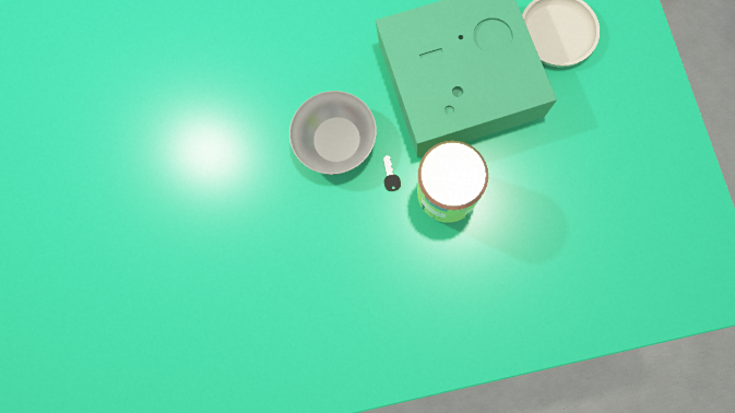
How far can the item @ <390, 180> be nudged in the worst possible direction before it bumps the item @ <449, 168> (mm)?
21

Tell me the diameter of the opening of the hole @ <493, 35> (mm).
47

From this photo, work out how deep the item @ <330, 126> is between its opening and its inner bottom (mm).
33

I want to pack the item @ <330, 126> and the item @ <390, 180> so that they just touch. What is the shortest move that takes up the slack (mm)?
25

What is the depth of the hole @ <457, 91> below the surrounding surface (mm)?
9

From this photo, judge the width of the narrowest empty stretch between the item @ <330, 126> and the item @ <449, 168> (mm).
65

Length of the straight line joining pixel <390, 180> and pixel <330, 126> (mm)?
103

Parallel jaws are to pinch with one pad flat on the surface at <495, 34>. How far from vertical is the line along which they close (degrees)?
0

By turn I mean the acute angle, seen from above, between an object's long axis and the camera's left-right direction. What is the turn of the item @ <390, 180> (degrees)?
78

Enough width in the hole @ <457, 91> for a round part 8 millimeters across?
Yes

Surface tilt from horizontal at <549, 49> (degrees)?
0

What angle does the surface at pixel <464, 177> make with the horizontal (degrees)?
0

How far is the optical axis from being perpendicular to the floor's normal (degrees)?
80

